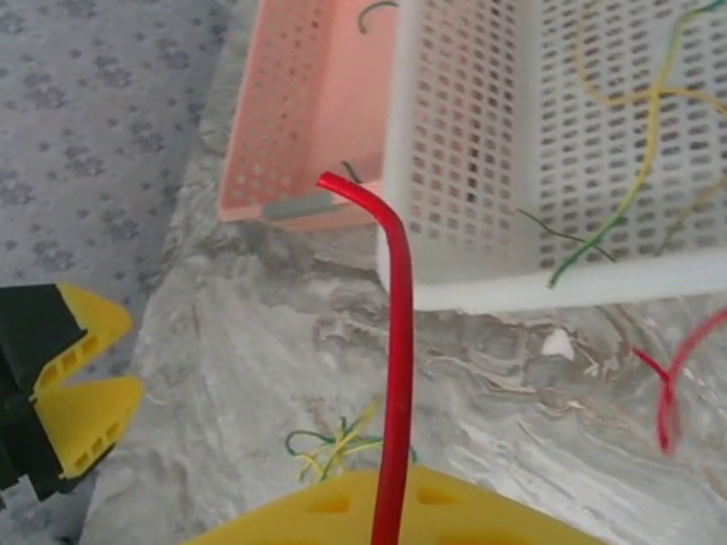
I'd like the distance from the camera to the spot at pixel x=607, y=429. Approximately 37.4 centimeters
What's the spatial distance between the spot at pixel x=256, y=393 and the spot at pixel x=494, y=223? Approximately 28.3 centimeters
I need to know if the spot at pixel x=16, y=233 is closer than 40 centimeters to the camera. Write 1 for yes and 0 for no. 0
